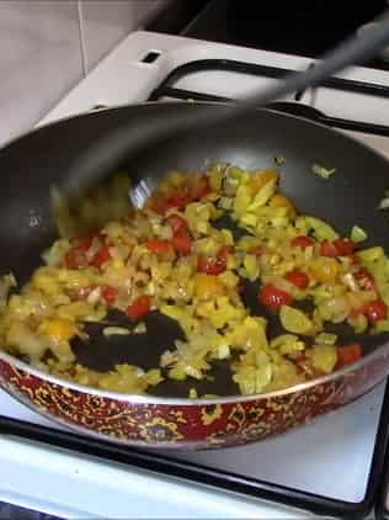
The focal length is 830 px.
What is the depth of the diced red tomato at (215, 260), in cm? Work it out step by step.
Endpoints: (197, 265), (233, 251)
Physical size ≈ 3.1 cm
Size in pixels = √((233 − 197)² + (265 − 251)²) = 39 px
Depth = focal length × physical size / size in pixels = 830 × 3.1 / 39 = 66.0 cm
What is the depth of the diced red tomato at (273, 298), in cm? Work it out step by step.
Endpoints: (261, 287), (289, 302)
Physical size ≈ 2.5 cm
Size in pixels = √((289 − 261)² + (302 − 287)²) = 32 px
Depth = focal length × physical size / size in pixels = 830 × 2.5 / 32 = 64.8 cm
